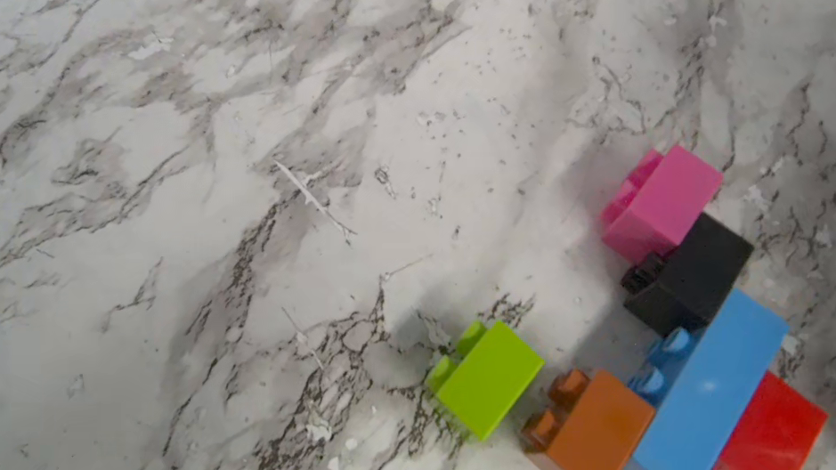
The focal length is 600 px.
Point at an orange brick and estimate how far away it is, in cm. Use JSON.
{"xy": [583, 436], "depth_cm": 18.3}
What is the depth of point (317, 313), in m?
0.23
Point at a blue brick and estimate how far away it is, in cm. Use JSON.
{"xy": [702, 373], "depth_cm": 18.8}
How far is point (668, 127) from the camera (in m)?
0.25
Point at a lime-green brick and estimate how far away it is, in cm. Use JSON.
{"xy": [476, 380], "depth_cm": 19.2}
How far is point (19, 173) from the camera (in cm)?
26.7
